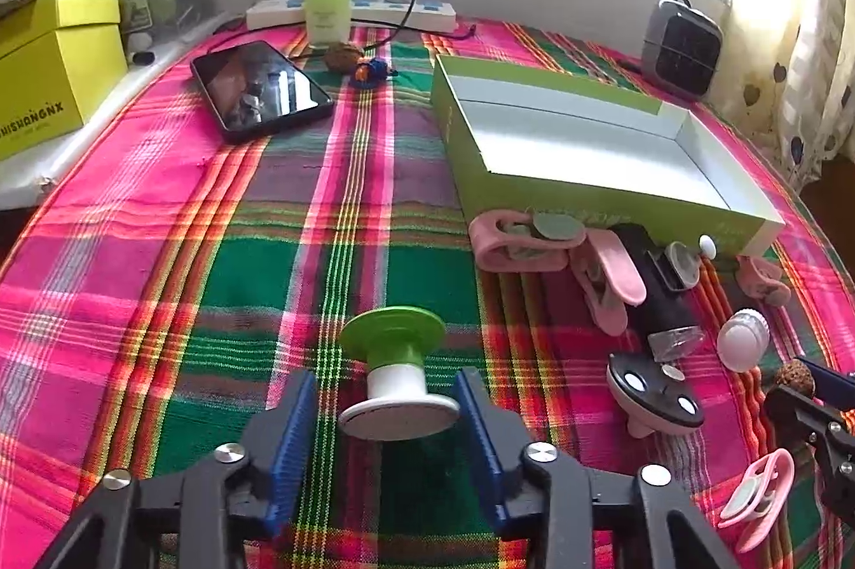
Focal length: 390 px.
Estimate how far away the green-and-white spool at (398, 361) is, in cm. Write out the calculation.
Real span: about 4.0 cm
Edge pixels: (398, 305), (398, 441)
Span in pixels = 441 - 305 = 136 px
Depth = focal length * real span / span in pixels = 390 * 4.0 / 136 = 11.5 cm
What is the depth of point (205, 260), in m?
0.16
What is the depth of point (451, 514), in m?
0.10
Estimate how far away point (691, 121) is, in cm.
24.5
